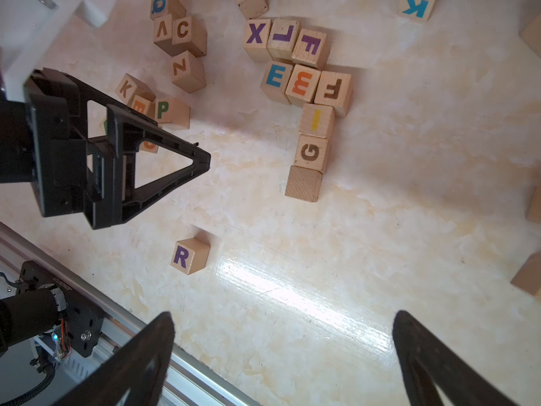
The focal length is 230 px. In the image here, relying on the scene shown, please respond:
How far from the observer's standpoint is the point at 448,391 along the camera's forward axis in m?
0.06

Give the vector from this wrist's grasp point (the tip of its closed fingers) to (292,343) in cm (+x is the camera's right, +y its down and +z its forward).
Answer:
(2.0, 9.7, 15.9)

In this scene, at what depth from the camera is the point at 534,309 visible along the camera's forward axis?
0.18 meters

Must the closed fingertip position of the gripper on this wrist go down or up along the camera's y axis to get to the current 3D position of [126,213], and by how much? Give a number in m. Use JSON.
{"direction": "up", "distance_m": 0.042}

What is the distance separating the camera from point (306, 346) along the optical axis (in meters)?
0.25

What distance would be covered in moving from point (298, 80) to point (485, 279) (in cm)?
24.4

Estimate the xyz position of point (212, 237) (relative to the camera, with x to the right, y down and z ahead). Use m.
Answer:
(-0.073, 0.040, 0.293)

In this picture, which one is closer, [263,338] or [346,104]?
[346,104]

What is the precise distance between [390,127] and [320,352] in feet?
0.76

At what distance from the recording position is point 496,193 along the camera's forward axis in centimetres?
19.3

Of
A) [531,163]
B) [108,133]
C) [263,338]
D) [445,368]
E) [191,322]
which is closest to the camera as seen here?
[445,368]

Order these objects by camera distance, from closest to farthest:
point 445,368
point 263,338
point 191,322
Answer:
point 445,368, point 263,338, point 191,322

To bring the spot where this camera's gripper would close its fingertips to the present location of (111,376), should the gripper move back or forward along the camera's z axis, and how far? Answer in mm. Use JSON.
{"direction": "back", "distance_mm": 27}

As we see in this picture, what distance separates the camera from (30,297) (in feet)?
1.13

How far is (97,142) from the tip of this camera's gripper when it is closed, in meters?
0.14

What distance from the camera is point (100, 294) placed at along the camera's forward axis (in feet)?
1.18

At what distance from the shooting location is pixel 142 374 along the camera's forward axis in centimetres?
8.3

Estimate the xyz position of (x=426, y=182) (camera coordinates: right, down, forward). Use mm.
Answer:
(151, -18, 212)

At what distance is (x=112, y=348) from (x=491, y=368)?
1.504 feet

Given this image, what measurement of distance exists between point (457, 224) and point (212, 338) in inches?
11.61

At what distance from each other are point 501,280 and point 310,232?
0.17 meters

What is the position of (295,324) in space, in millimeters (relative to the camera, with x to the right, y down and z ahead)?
(28, 126, 254)

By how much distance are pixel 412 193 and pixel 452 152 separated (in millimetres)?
49

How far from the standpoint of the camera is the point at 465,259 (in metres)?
0.20

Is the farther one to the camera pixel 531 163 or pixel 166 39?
pixel 166 39

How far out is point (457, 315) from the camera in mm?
202
